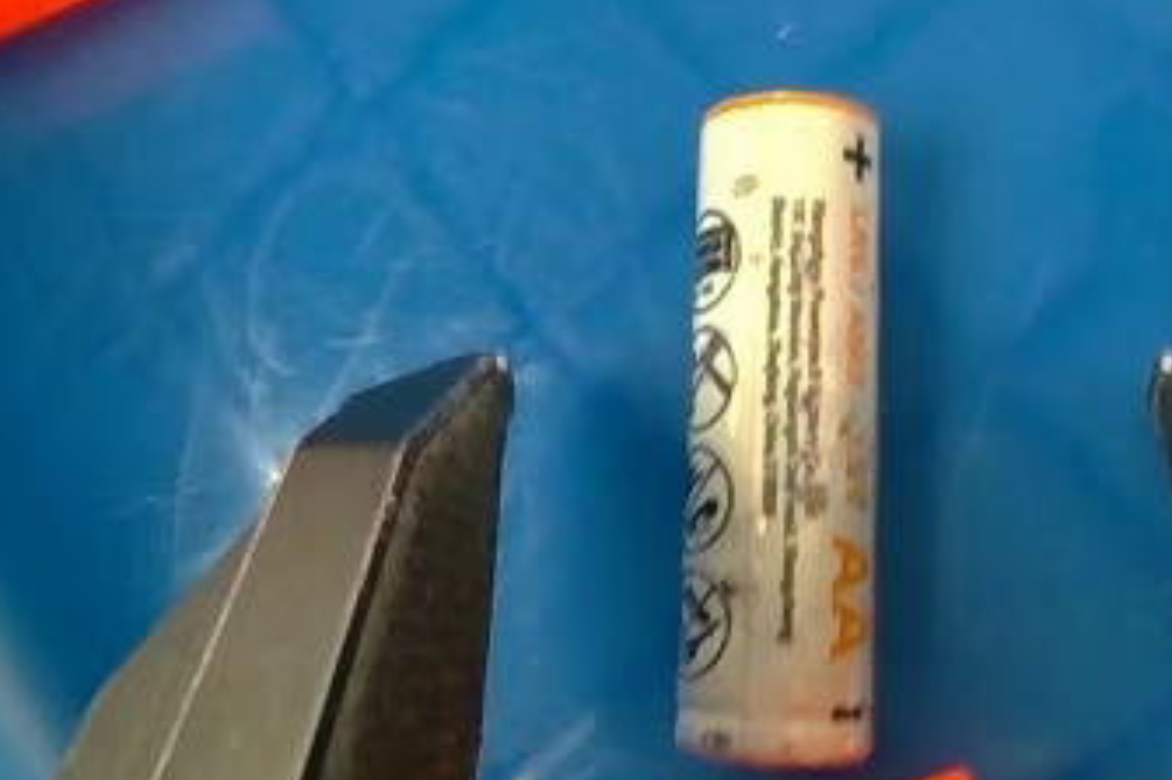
The true length of the silver-grey battery, not its pixel size, is five centimetres.
